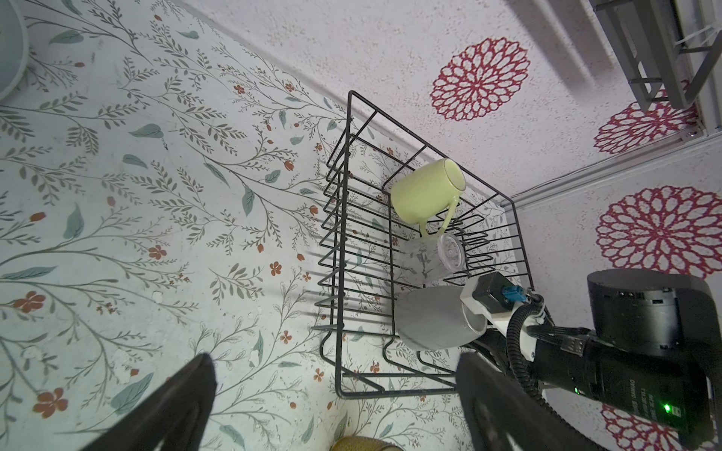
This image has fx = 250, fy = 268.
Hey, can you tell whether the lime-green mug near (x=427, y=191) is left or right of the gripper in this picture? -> Right.
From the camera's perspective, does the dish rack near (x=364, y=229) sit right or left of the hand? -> Right.
